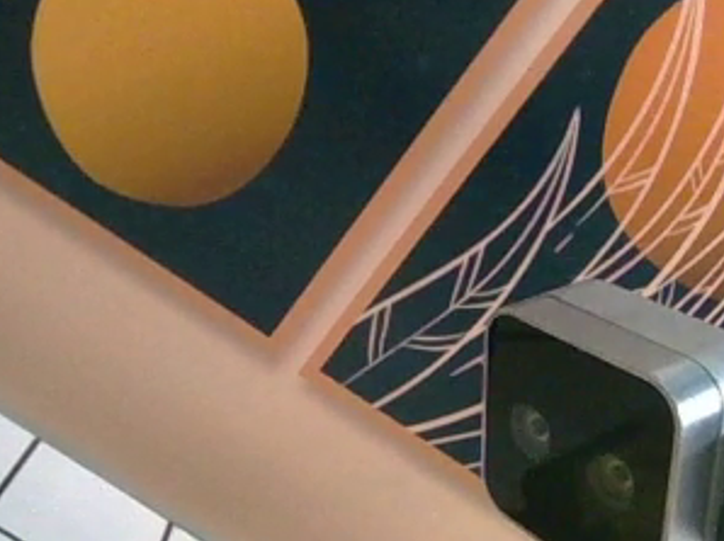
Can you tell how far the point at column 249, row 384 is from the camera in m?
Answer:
roughly 0.678 m
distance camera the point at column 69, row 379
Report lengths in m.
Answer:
roughly 0.674 m
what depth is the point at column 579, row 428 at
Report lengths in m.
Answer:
roughly 0.158 m
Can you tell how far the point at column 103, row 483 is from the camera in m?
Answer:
roughly 0.600 m
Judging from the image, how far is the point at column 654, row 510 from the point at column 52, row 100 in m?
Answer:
roughly 0.554 m
